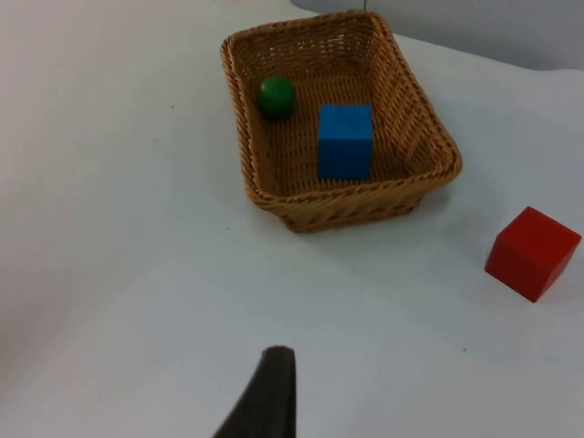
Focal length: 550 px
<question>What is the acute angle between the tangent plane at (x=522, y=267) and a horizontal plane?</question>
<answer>87°</answer>
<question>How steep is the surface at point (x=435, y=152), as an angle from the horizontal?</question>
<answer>76°</answer>
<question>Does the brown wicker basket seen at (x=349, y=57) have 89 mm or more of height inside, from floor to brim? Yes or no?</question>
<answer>No</answer>
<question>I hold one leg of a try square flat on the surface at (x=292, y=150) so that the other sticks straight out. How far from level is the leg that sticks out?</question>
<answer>88°</answer>
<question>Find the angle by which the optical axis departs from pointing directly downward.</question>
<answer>42°</answer>
